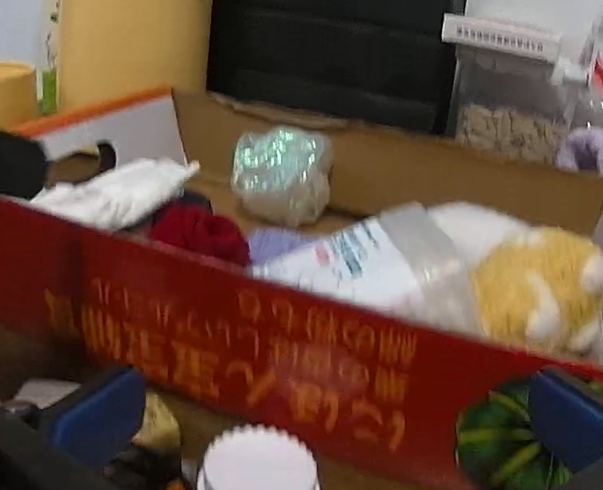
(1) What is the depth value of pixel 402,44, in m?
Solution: 0.521
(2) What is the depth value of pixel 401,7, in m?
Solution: 0.510
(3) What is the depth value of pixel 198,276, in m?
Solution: 0.198
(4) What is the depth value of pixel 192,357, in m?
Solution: 0.217
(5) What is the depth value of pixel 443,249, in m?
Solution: 0.217
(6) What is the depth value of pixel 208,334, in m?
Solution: 0.208
